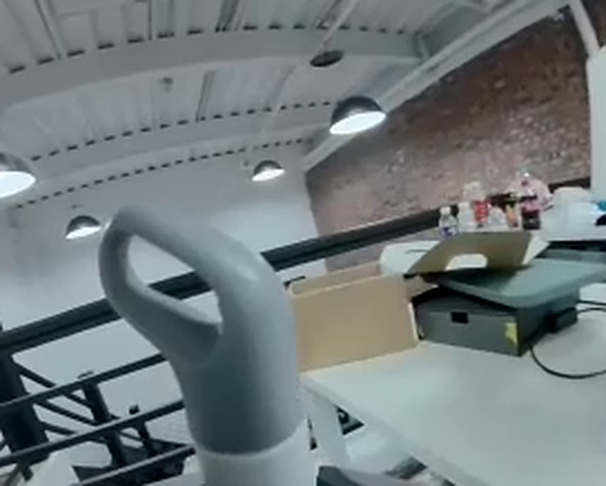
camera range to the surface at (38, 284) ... 193.0 in
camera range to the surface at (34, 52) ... 82.6 in
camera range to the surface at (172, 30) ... 102.9 in
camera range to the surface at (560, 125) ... 100.4 in
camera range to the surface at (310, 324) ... 22.0 in
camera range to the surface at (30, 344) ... 32.6 in
